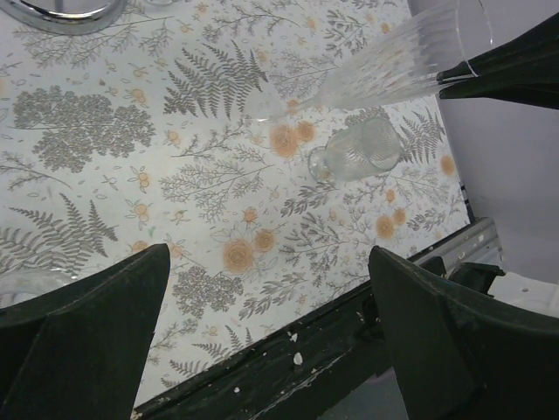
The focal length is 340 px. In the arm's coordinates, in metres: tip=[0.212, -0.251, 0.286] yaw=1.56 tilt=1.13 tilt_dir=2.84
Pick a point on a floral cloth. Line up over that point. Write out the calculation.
Floral cloth: pixel (131, 150)
Going straight down, the gripper lands at: (147, 265)
Offset right in the image ≈ -0.026 m
Offset up in the image ≈ 0.124 m
Image right, in the arm's axes = (cos(yaw), sin(yaw)) = (cos(1.56), sin(1.56)) = (0.011, 1.000)
Image up, in the arm's axes = (-sin(yaw), cos(yaw)) = (-1.000, 0.011)
Move = offset right × image right + offset up × image up = -0.026 × (0.011, 1.000) + 0.124 × (-1.000, 0.011) = (-0.124, -0.025) m
Target = tip + move = (0.212, -0.251) + (-0.124, -0.025) = (0.088, -0.276) m
Distance to move = √((-0.124)² + (-0.025)²) = 0.126 m
Lined up already (within 0.02 m)? 0.126 ≥ 0.02, so no
